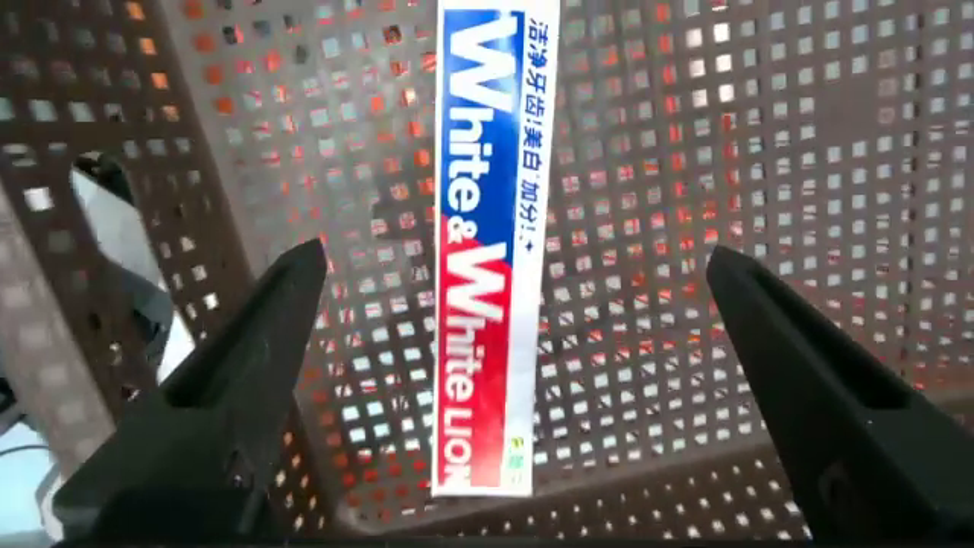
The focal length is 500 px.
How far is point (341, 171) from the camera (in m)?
0.193
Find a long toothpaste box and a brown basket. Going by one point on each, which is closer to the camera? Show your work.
Long toothpaste box: pixel (498, 32), depth ≈ 14.5 cm
Brown basket: pixel (763, 121), depth ≈ 19.8 cm
Comparison: 14.5 < 19.8
Answer: long toothpaste box
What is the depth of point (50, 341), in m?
0.125
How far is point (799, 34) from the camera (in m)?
0.191
